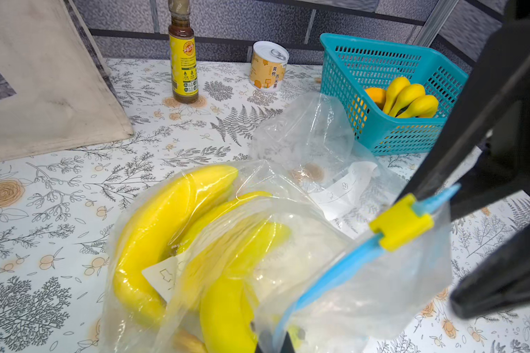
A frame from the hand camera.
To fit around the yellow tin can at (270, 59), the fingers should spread seven centimetres.
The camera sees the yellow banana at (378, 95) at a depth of forty-seven centimetres.
